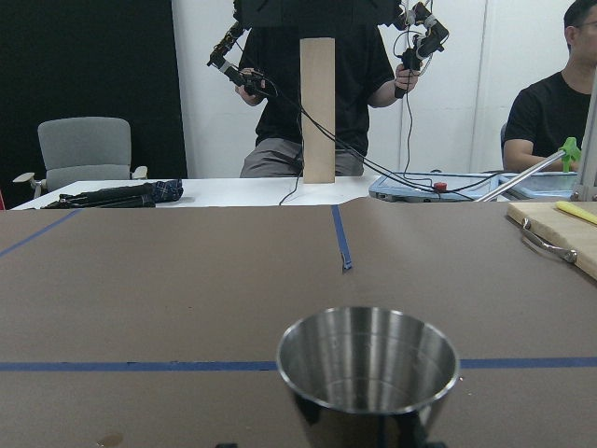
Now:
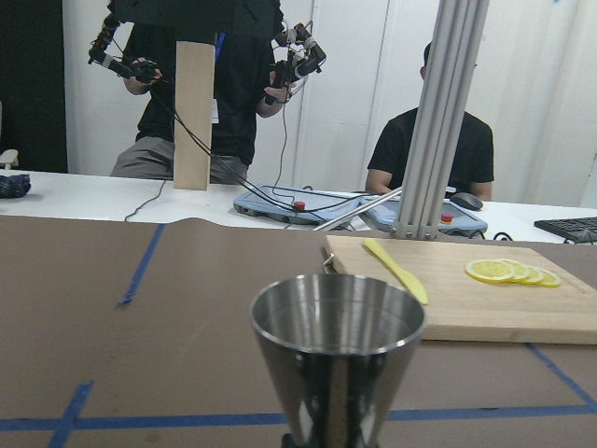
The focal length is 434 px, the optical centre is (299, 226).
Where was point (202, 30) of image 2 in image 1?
[326, 25]
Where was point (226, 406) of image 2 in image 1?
[505, 351]
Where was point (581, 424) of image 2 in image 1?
out of view
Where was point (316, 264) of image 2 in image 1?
[509, 230]
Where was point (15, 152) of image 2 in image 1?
[145, 168]
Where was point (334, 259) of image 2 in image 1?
[532, 222]
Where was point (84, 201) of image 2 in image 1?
[230, 199]
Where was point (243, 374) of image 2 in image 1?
[503, 324]
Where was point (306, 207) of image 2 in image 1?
[447, 187]
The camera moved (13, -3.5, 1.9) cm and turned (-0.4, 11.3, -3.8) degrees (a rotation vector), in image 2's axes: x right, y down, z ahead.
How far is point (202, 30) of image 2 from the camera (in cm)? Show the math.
Same point in image 1: (326, 25)
Lens distortion: small
With the camera's turn undone = (326, 25) rotated by (0.4, -11.3, 3.8) degrees = (254, 20)
Shift in x = 254 - 202 = 52 px
Pixels from centre = 254 - 299 = -45 px
Depth = (focal length * move right - pixels from centre * move ahead) / shift = (434 * 13 - (-45) * 1.9) / 52 = (5642 - (-85.5)) / 52 = 5727.5 / 52 = 110.1 cm
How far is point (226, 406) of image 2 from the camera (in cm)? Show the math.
Same point in image 1: (505, 351)
Lens distortion: small
With the camera's turn undone = (505, 351) rotated by (0.4, -11.3, 3.8) degrees = (400, 349)
Shift in x = 400 - 226 = 174 px
Pixels from centre = 400 - 299 = 101 px
Depth = (focal length * move right - pixels from centre * move ahead) / shift = (434 * 13 - 101 * 1.9) / 174 = (5642 - 191.9) / 174 = 5450.1 / 174 = 31.3 cm
